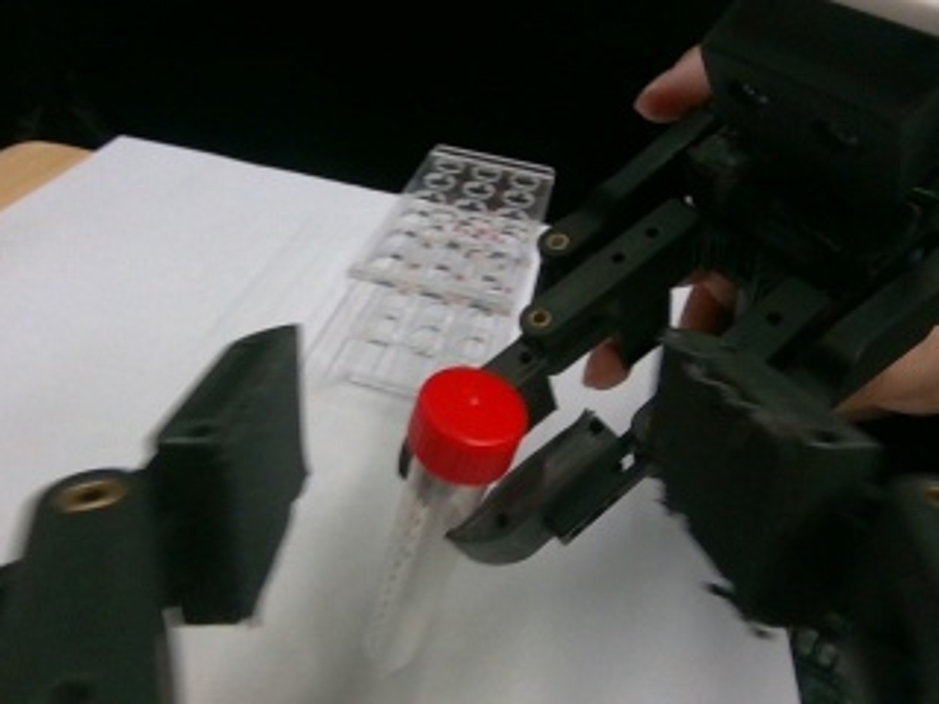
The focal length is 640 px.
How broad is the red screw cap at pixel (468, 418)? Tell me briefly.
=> Roughly 2.0 centimeters.
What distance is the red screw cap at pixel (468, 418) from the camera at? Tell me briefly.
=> About 11.9 centimeters from the camera.
